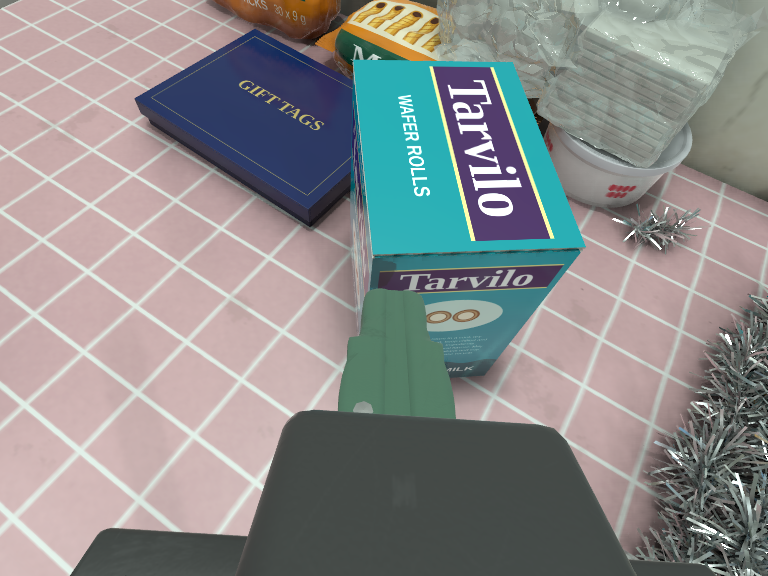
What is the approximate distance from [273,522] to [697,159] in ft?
1.752

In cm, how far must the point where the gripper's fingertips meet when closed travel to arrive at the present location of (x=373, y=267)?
2.3

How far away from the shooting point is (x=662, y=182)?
434 mm

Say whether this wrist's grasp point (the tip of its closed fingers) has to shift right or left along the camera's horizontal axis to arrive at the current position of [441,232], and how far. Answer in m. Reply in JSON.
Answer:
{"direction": "right", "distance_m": 0.020}

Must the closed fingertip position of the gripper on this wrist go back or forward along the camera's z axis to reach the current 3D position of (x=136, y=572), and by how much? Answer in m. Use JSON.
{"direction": "back", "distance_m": 0.115}

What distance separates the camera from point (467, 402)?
1.008 ft

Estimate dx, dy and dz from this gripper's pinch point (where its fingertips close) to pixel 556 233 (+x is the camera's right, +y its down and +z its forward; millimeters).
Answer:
(69, -31, 20)

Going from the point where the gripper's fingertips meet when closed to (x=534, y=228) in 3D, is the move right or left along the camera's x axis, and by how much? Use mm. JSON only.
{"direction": "right", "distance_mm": 60}

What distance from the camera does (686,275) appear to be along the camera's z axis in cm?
37.8

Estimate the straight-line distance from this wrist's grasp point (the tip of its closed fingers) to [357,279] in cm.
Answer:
12.1

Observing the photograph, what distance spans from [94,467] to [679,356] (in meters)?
0.407

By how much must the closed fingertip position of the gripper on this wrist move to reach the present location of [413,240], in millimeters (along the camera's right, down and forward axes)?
(9, -27, 13)

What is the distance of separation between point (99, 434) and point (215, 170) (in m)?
0.230

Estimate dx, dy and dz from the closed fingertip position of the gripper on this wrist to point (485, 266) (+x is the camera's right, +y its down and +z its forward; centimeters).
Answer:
(4.0, -1.7, 2.2)

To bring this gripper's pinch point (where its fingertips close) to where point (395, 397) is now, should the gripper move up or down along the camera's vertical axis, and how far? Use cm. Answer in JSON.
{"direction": "down", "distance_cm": 1.7}

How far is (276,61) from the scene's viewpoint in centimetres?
43.8

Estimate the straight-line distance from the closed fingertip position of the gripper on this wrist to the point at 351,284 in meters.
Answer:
0.182

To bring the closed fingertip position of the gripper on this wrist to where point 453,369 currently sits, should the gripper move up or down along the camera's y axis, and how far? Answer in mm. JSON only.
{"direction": "down", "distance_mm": 46}

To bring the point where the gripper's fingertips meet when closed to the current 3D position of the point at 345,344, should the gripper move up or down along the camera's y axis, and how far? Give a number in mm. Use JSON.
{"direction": "down", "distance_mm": 32}

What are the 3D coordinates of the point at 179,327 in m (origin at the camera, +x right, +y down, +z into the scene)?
(-0.145, 0.028, 0.319)
